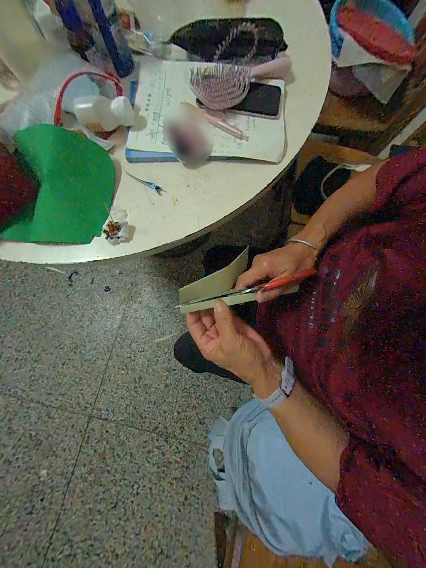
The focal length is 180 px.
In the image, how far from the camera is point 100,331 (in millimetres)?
960

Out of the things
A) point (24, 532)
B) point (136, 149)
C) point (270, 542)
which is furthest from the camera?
point (24, 532)

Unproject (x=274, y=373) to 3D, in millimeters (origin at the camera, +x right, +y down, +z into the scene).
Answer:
(85, 123, 249)

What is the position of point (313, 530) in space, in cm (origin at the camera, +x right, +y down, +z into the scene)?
(22.0, 53.8, 39.6)

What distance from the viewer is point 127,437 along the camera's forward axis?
2.803 feet

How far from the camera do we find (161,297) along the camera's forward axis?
1012 millimetres

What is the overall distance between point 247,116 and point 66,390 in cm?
128.3

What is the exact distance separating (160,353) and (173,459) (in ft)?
1.534

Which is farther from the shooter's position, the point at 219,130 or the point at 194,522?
the point at 194,522

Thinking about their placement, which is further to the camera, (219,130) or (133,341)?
(133,341)

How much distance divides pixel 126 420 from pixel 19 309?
811mm

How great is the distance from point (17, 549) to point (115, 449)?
0.459 metres

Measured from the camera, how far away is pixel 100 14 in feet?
1.004

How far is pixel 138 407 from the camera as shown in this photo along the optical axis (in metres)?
0.886

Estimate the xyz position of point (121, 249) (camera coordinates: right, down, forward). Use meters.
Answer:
(-0.158, -0.059, 0.313)

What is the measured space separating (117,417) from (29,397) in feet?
1.435

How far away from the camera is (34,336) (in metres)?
0.945

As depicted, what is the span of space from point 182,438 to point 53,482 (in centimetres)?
57.9

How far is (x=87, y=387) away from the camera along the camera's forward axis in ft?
2.950

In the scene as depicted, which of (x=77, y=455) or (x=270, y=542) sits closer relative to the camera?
(x=270, y=542)

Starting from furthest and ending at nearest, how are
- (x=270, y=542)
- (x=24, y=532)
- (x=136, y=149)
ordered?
1. (x=24, y=532)
2. (x=270, y=542)
3. (x=136, y=149)

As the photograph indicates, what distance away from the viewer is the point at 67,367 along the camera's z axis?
3.019ft

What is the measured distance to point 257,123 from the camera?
1.130ft
